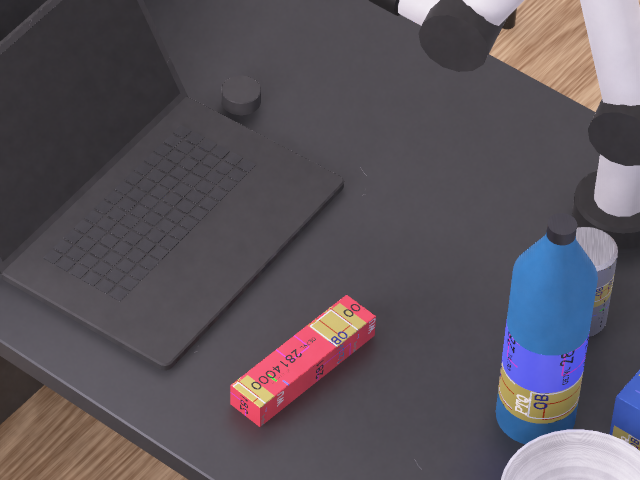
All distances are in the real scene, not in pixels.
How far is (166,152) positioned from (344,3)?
35.1 cm

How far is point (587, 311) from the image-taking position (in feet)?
8.948

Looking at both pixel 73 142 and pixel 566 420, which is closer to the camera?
pixel 566 420

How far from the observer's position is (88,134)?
308.3 centimetres

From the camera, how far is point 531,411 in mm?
2828

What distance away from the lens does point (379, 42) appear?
3.287 m

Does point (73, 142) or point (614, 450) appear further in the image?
point (73, 142)

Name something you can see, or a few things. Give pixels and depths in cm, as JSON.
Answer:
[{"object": "bottle", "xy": [546, 334], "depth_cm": 273.1}]

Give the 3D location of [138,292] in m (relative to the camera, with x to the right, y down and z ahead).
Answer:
(-0.205, 0.059, 2.987)

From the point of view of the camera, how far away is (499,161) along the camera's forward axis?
10.352 ft

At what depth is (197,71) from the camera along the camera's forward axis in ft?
10.642

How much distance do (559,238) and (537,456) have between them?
0.276m

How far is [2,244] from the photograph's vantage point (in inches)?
118.03

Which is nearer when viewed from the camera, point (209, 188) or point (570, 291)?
point (570, 291)

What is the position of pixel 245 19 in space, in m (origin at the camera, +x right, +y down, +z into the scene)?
(-0.093, -0.276, 3.308)

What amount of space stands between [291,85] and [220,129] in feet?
0.405

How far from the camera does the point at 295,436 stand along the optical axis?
9.419 feet

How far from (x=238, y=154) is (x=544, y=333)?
558 millimetres
